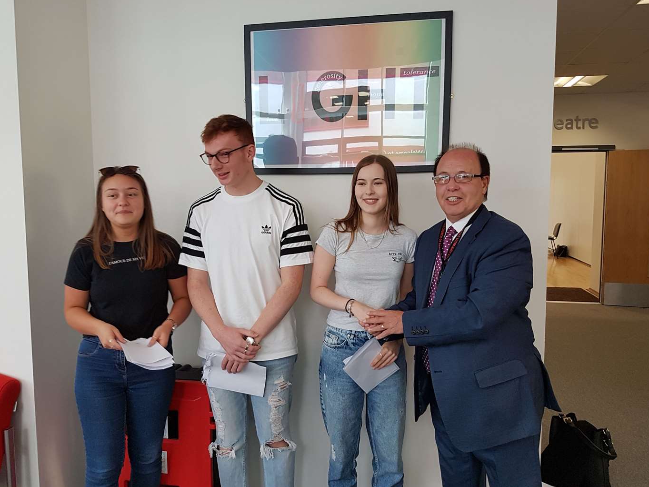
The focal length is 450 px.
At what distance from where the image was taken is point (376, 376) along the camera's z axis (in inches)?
71.8

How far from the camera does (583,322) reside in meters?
5.93

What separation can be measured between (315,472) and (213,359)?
3.34ft

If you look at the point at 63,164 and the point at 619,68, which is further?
the point at 619,68

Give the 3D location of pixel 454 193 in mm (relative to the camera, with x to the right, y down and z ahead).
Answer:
(478, -184, 1654)

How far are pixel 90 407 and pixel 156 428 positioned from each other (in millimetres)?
284

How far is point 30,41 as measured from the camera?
6.67 ft

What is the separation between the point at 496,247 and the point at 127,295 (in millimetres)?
1442

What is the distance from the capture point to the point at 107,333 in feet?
5.75

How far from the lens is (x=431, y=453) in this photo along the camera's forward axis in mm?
2341

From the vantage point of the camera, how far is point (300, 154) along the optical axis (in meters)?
2.30

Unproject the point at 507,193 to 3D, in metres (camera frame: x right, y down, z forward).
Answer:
(0.89, -0.24, 2.17)

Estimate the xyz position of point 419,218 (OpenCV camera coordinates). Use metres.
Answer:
(0.48, -0.13, 2.26)

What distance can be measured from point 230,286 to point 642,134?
24.8ft

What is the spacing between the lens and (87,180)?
8.00 ft

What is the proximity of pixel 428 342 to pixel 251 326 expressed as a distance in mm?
736

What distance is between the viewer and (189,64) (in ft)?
7.80

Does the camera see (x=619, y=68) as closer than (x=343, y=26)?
No

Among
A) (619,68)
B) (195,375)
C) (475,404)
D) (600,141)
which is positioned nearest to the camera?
(475,404)

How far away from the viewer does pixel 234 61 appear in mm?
2338

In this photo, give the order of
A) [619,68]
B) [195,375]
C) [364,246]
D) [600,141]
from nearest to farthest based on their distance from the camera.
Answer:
1. [364,246]
2. [195,375]
3. [619,68]
4. [600,141]

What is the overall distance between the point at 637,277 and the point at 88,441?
7594mm

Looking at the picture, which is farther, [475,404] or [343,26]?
[343,26]
